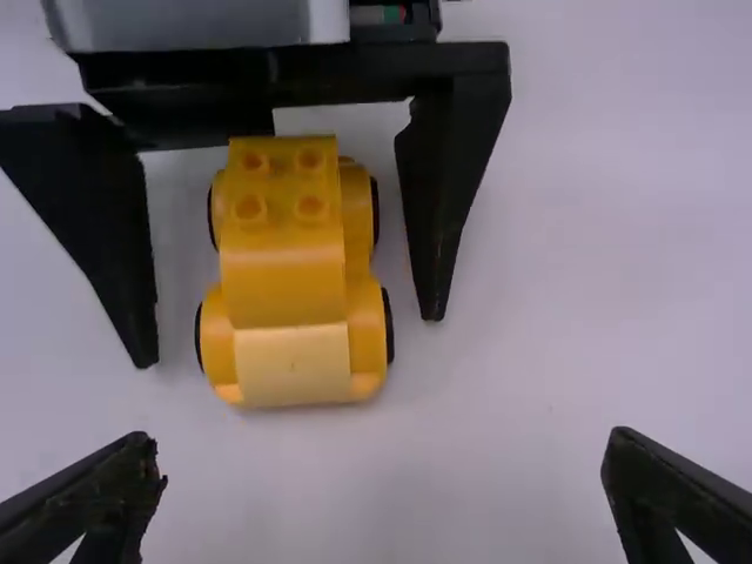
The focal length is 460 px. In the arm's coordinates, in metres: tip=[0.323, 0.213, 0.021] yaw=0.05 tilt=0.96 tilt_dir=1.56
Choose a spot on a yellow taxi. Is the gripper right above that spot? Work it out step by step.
Yellow taxi: pixel (284, 280)
Where the gripper would land: (367, 487)
Error right in the picture ≈ -0.024 m
Error up in the picture ≈ 0.046 m
Picture right, in the arm's axes = (cos(yaw), sin(yaw)) = (cos(0.05), sin(0.05)) = (0.999, 0.050)
Picture up, in the arm's axes = (-sin(yaw), cos(yaw)) = (-0.050, 0.999)
Move = error right × picture right + error up × picture up = -0.024 × (0.999, 0.050) + 0.046 × (-0.050, 0.999) = (-0.026, 0.045) m
New position = tip + move = (0.323, 0.213) + (-0.026, 0.045) = (0.297, 0.258) m
Distance to move = √((-0.026)² + 0.045²) = 0.052 m
Lined up (within 0.02 m)? 0.052 ≥ 0.02, so no
